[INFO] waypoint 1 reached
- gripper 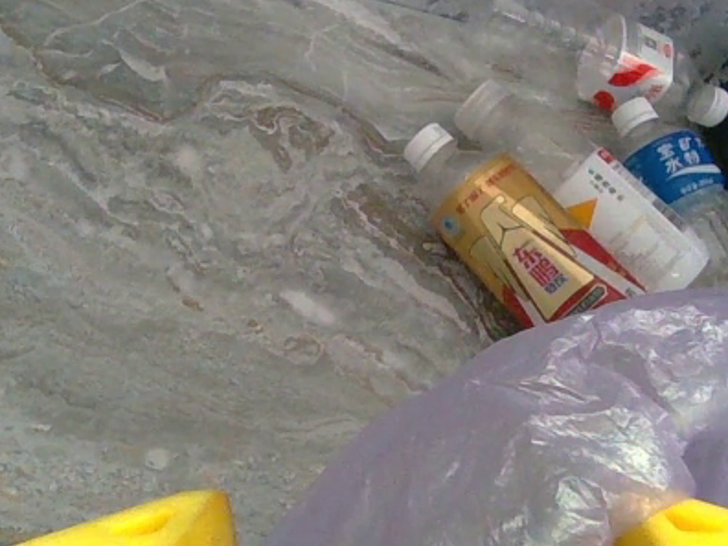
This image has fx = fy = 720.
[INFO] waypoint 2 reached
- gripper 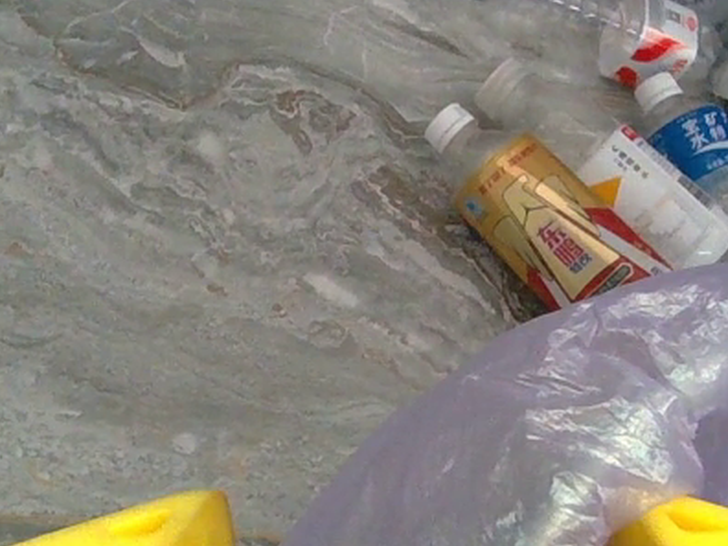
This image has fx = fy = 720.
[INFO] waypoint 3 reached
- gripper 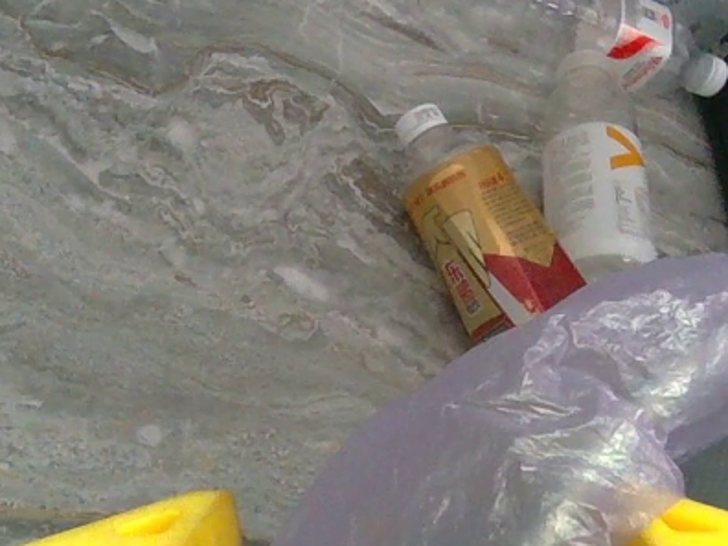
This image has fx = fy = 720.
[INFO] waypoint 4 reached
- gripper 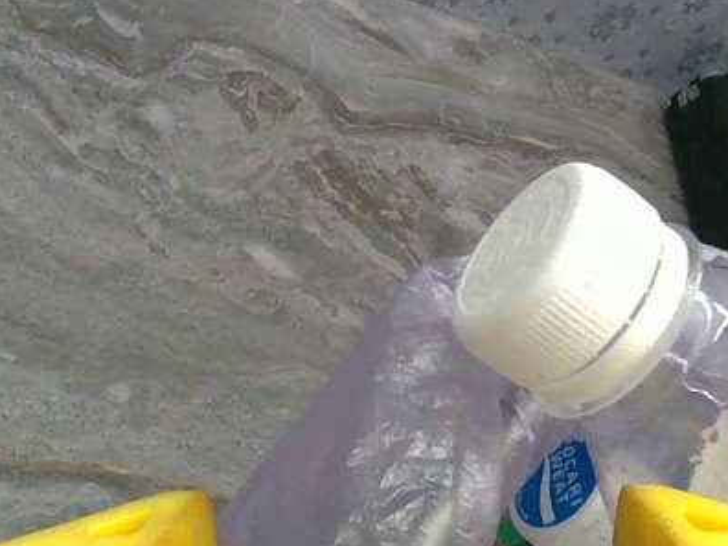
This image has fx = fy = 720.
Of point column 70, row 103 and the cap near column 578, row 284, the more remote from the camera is point column 70, row 103.
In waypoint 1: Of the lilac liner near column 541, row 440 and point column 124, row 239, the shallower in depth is the lilac liner near column 541, row 440.
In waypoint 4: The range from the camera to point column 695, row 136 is 63.0 centimetres.
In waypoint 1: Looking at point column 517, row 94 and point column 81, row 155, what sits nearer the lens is point column 81, row 155.
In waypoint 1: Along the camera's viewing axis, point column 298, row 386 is 38.7 centimetres out.
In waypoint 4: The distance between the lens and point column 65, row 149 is 40.4 centimetres.
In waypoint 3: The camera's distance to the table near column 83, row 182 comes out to 38.6 centimetres.
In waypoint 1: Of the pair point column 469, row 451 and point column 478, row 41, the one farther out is point column 478, row 41.
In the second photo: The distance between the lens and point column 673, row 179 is 43.8 centimetres.
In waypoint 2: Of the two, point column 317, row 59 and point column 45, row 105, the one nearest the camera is point column 45, row 105.
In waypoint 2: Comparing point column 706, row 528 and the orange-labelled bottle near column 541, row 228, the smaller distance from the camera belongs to point column 706, row 528.
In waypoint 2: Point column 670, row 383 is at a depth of 10.2 centimetres.
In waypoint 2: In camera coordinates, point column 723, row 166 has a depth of 47.7 centimetres.
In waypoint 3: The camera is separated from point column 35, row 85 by 39.9 centimetres.
